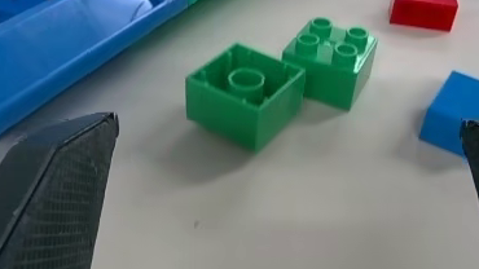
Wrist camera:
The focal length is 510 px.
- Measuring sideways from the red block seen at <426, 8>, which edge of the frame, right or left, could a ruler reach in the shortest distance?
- Right.
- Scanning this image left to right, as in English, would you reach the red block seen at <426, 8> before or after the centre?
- After.
